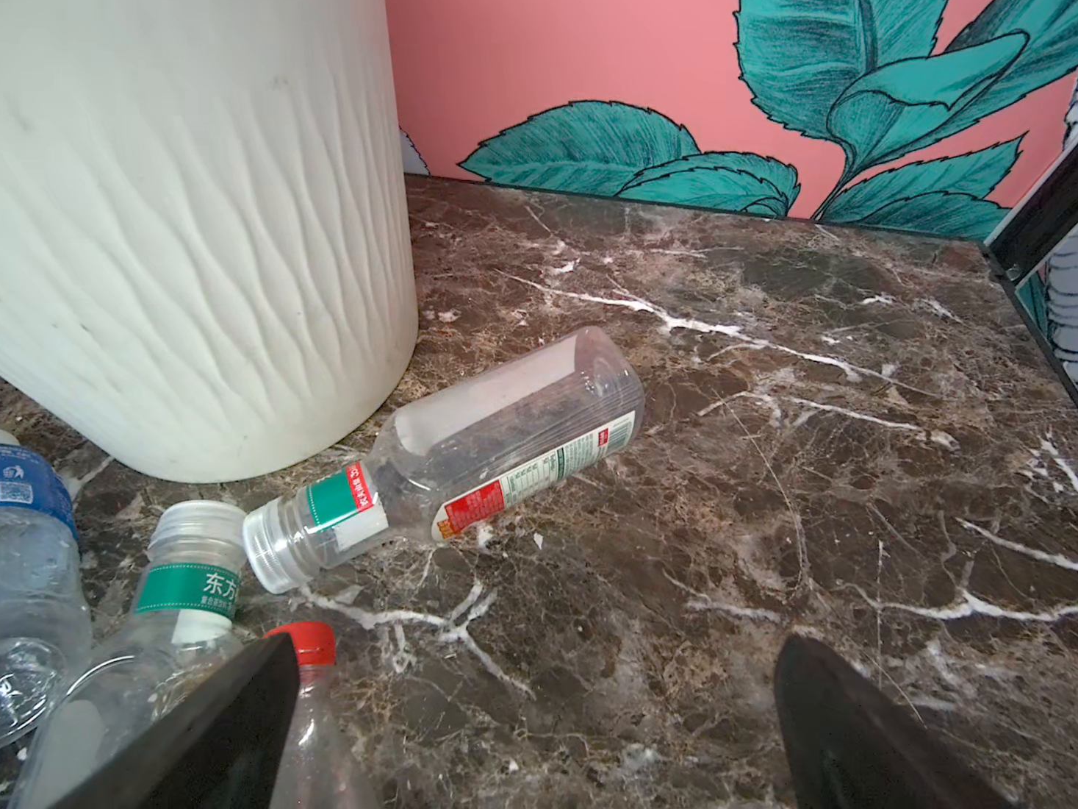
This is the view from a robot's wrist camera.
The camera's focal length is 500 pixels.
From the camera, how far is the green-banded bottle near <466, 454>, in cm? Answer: 24.0
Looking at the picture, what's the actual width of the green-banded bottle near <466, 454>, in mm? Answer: 65
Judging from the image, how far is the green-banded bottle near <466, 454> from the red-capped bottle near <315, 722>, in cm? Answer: 12.9
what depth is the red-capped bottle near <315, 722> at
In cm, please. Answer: 22.2
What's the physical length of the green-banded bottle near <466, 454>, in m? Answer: 0.203
